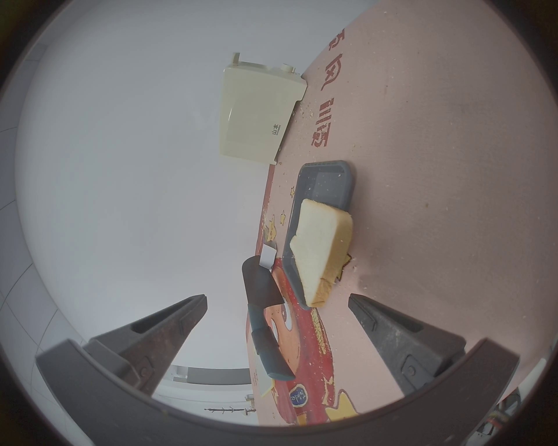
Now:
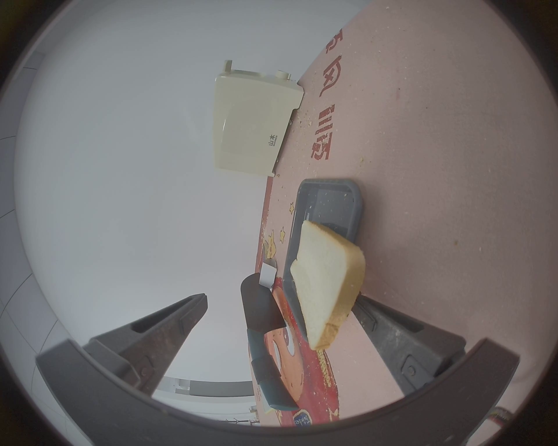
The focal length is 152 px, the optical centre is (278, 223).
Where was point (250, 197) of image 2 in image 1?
[251, 184]
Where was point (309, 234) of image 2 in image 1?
[307, 209]
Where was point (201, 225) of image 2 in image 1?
[204, 211]
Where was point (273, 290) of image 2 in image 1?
[272, 271]
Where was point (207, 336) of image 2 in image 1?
[206, 322]
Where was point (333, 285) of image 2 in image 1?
[327, 243]
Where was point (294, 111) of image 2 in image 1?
[297, 102]
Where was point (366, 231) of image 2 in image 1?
[355, 204]
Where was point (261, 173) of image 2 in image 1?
[263, 161]
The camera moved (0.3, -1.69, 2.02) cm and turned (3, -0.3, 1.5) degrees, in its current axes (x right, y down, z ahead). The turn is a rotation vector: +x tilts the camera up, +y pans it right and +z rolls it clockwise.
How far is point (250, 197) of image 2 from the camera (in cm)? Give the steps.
Match in image 1: (251, 184)
Lens distortion: small
Corrected for the turn = (251, 184) rotated by (-3, 0.3, -1.5) degrees = (251, 193)
Disparity in y = 193 - 197 = -4 px, too small to triangulate
Estimated depth ≈ 50.3 cm
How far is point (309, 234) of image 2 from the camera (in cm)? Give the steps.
Match in image 1: (307, 209)
Lens distortion: small
Corrected for the turn = (307, 209) rotated by (-3, 0.3, -1.5) degrees = (307, 216)
Disparity in y = 216 - 234 = -18 px
Pixels from centre = 216 - 223 = -7 px
Depth = (focal length * move down - pixels from centre * move ahead) / disparity = (152 * (-1.69) - (-7) * 2.02) / (-18) = (-256.88 - (-14.14)) / (-18) = -242.74 / (-18) = 13.5 cm
